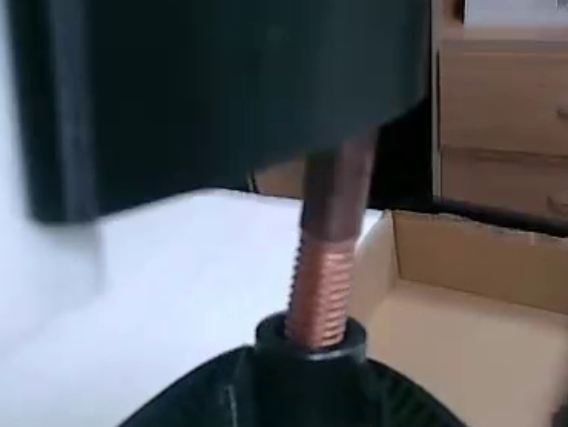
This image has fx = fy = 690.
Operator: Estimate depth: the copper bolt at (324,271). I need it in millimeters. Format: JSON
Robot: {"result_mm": 116}
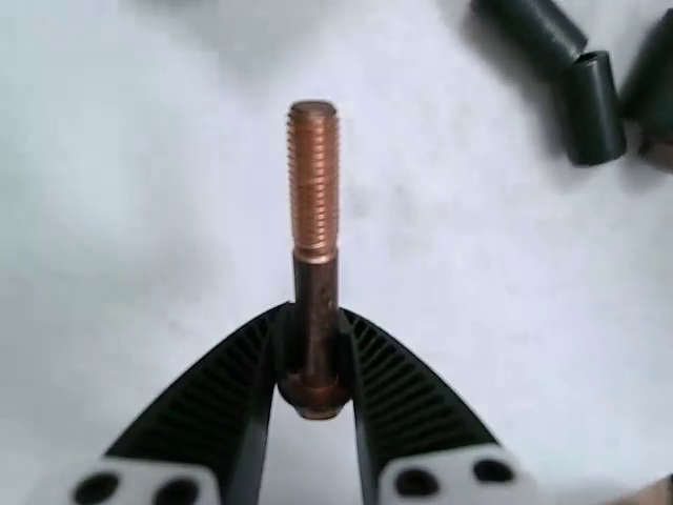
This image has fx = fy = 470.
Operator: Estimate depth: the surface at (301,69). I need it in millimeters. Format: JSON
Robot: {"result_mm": 163}
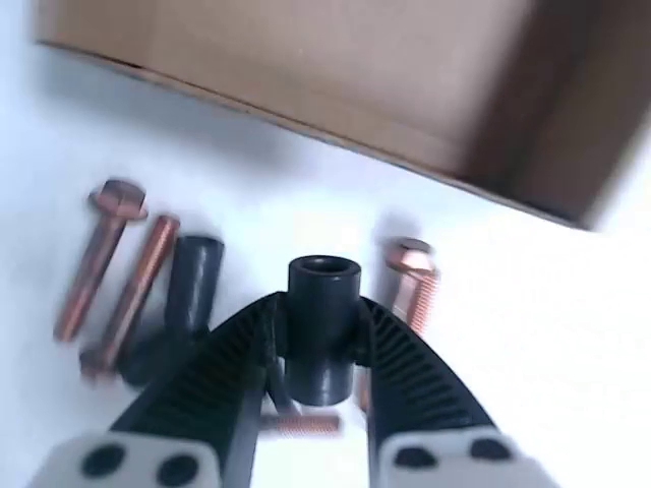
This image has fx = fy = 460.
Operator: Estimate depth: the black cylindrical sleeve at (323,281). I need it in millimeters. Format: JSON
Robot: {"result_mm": 120}
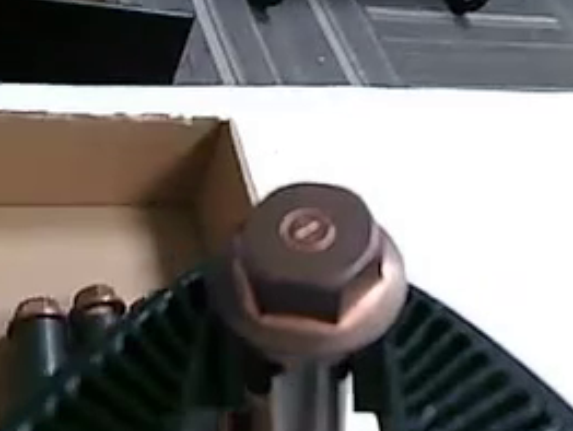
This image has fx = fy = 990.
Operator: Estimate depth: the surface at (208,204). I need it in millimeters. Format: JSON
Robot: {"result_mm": 424}
